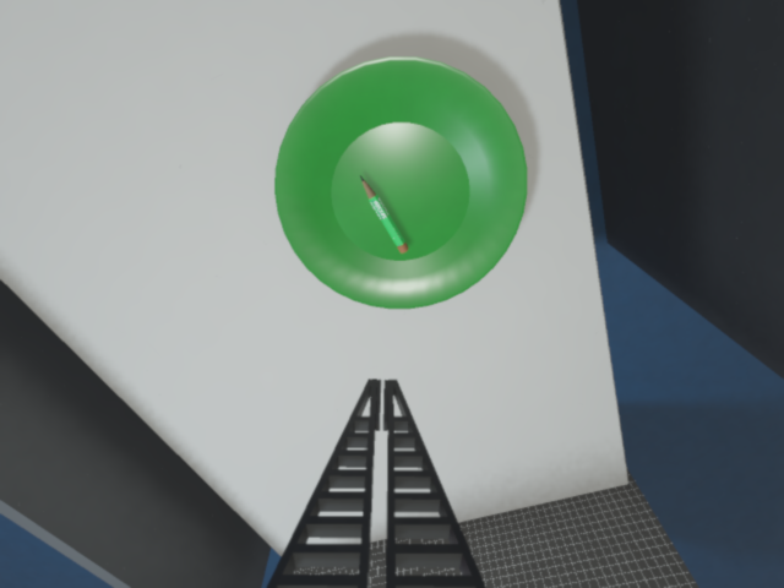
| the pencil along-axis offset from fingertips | 0.252 meters |
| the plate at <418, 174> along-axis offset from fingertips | 0.262 meters |
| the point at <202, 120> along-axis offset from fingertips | 0.265 meters |
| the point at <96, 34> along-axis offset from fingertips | 0.266 meters |
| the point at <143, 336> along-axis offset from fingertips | 0.262 meters |
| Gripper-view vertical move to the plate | up |
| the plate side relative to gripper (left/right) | right |
